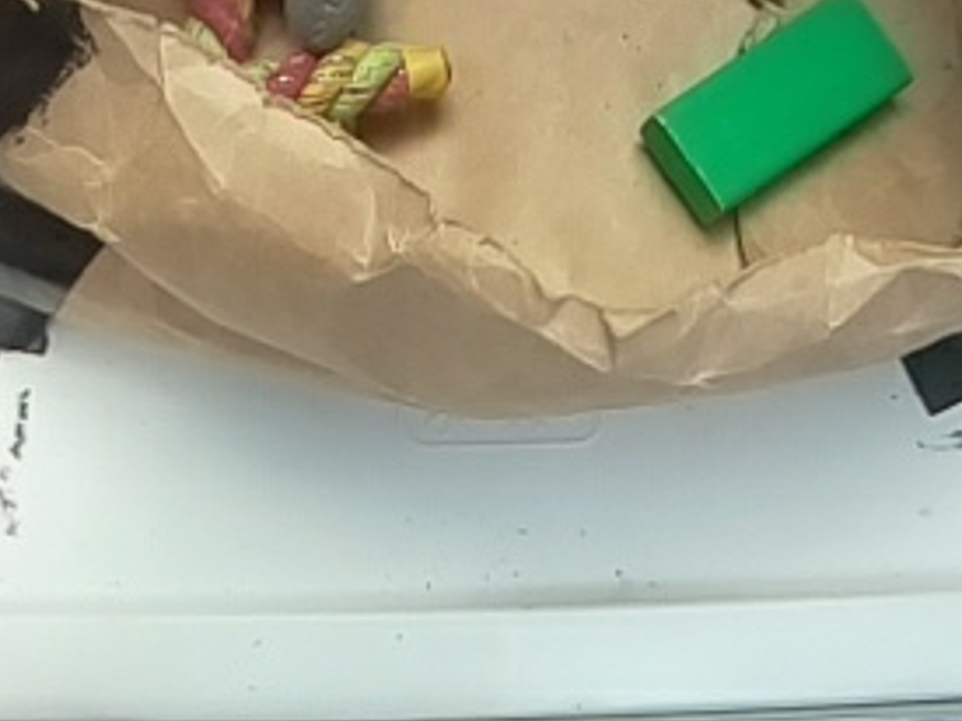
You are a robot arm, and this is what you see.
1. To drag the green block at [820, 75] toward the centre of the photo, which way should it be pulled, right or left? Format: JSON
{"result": "left"}
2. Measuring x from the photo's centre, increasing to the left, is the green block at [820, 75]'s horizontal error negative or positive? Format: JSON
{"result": "negative"}
